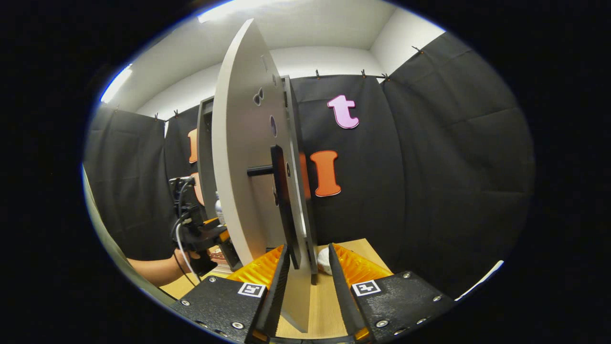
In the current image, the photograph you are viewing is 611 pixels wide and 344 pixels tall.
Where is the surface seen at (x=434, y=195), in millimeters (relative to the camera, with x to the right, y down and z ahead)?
(832, 142, 730)

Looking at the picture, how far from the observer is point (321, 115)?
0.901m

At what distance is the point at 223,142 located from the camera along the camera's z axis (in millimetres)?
96

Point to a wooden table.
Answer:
[325, 306]

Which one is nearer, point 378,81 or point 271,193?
point 271,193

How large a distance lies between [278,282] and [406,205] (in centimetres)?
109.2

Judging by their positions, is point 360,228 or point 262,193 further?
point 360,228

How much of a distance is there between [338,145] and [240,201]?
0.855 meters

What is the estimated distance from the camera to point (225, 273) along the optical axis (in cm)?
44.4

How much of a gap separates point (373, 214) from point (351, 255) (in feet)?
2.898

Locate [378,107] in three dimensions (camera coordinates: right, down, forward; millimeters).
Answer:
(526, -567, 923)

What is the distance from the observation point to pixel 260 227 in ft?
0.449

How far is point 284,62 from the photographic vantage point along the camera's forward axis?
3.233 ft

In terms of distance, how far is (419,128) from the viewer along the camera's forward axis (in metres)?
0.783

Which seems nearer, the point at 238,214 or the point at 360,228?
the point at 238,214

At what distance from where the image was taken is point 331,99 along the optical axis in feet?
2.992

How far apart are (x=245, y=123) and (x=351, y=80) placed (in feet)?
3.920

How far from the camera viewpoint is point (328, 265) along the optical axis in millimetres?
499
